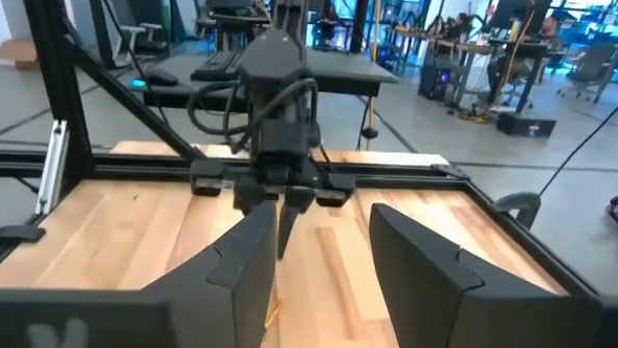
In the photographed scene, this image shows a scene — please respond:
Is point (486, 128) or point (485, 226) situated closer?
point (485, 226)

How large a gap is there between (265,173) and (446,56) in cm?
516.9

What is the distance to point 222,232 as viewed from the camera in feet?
1.602

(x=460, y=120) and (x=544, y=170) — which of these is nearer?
(x=544, y=170)

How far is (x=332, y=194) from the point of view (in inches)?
15.68

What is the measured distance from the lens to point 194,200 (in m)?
0.554

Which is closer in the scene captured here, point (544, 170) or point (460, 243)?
point (460, 243)

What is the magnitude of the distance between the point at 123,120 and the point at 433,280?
11.212 ft

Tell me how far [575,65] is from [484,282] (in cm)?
621.2

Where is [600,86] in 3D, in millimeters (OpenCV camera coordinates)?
(4022, -1204, 4799)

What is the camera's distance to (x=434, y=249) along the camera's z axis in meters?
0.073

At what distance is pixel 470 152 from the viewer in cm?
321.7

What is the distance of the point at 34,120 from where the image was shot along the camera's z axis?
2896 millimetres

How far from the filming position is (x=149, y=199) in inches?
21.35

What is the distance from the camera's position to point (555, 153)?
340.4cm

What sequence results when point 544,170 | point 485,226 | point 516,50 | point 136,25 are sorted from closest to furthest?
point 485,226 < point 544,170 < point 136,25 < point 516,50

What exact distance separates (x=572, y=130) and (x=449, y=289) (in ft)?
17.054

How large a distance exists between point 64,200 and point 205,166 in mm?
320

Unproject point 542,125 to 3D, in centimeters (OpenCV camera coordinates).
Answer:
(257.2, -53.6, 381.1)

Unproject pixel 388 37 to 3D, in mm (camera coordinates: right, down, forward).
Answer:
(1231, -2134, 5362)

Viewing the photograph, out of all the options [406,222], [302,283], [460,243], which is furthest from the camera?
[460,243]

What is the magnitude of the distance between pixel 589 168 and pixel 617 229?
1134mm

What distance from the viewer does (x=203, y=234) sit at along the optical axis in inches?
18.84
